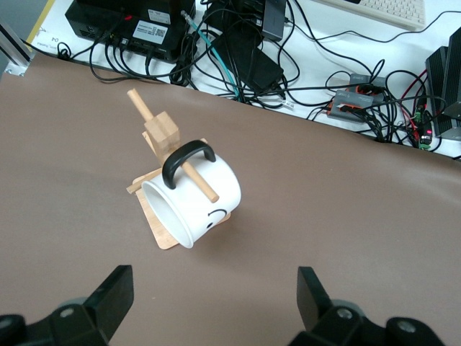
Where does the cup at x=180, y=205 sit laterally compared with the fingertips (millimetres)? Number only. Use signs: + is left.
46

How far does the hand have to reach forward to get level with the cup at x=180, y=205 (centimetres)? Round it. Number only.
14

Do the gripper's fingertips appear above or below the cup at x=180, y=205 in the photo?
below

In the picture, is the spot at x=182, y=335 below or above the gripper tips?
below

